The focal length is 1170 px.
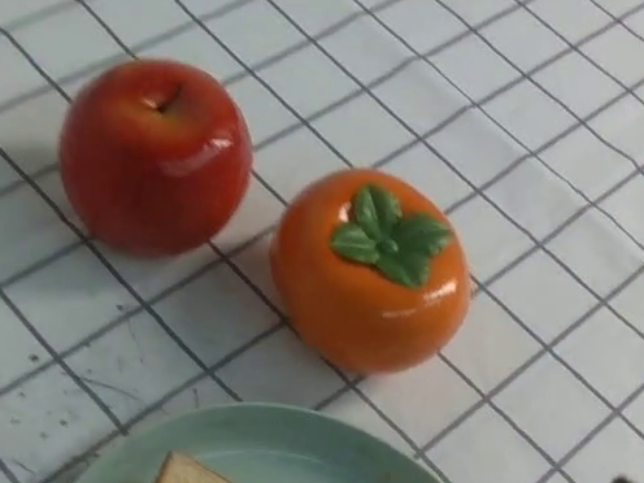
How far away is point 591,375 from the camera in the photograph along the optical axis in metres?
0.562

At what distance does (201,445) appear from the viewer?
44.3cm

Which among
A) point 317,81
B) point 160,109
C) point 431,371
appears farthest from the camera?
point 317,81

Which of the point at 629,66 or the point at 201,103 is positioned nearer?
the point at 201,103

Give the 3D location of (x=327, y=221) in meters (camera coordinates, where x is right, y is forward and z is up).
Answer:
(0.002, 0.461, 0.008)

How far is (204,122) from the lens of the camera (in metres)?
0.457

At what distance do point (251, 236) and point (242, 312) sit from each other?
0.040m

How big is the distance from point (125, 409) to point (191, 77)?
0.135 meters

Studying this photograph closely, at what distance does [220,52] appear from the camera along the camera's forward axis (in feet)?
2.015

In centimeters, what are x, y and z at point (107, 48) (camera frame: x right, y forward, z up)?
(-10.8, 58.4, 9.7)

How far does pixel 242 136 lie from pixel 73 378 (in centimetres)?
11.9

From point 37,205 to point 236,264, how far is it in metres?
0.091

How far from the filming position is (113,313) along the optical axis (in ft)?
1.586

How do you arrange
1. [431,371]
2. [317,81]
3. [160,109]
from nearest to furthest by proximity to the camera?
[160,109]
[431,371]
[317,81]

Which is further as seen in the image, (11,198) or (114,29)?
(114,29)

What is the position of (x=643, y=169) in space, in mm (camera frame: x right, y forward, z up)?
(175, 673, 39)

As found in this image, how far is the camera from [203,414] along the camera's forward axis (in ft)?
1.456

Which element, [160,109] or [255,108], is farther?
[255,108]

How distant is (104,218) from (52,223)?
0.051 meters

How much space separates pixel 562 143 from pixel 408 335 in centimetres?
24.4

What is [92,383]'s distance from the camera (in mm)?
459

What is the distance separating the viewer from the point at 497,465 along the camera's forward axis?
50.9cm

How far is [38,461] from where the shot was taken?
0.428m
